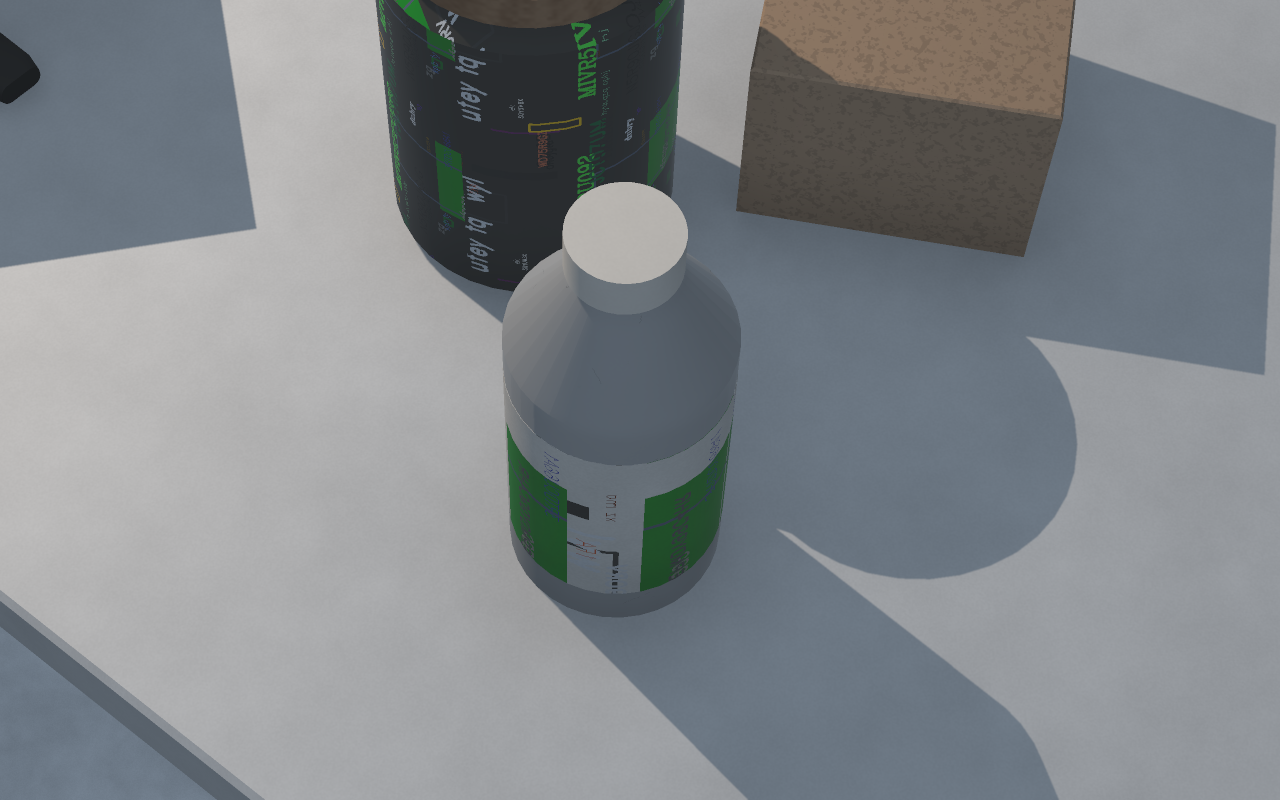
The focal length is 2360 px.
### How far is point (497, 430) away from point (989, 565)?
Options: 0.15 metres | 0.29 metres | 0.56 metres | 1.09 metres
0.15 metres

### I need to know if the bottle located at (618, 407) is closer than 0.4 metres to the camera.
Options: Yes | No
No

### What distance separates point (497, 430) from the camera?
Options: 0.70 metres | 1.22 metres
0.70 metres

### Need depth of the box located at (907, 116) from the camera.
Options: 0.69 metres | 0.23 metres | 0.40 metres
0.69 metres

